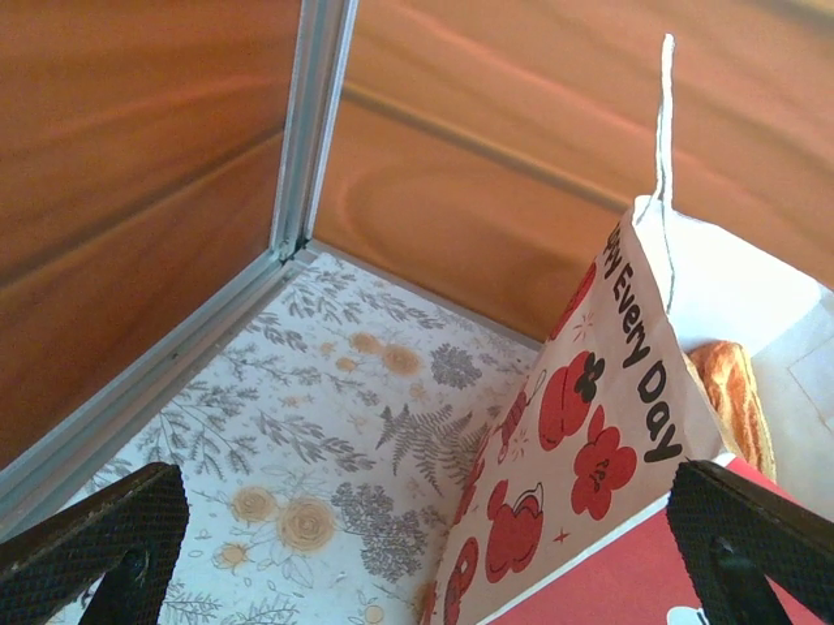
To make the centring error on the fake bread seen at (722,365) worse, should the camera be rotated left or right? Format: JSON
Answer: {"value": "left"}
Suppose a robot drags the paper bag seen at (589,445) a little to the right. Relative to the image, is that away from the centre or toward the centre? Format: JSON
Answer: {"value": "away from the centre"}
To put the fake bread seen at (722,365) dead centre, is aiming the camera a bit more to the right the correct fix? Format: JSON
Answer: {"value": "yes"}
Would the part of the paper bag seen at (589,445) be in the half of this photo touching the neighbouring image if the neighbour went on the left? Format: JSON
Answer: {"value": "no"}
